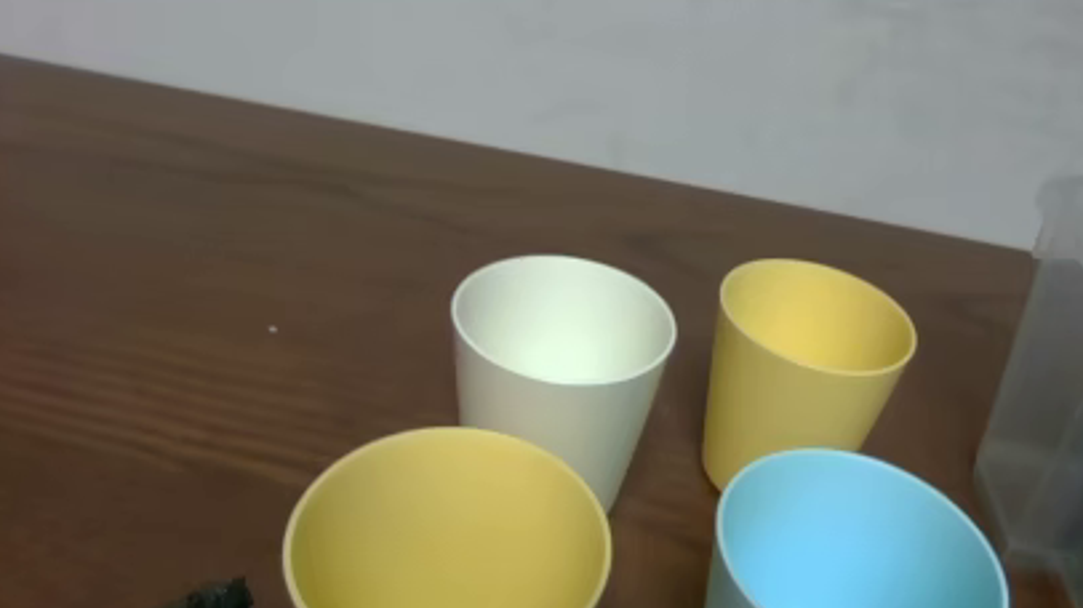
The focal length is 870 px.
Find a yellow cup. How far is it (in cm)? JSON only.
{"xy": [817, 334], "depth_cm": 35.8}
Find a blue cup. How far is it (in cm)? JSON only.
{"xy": [857, 593], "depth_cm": 27.1}
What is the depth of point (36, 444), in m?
0.317
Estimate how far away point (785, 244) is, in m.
0.556
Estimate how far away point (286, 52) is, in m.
0.579
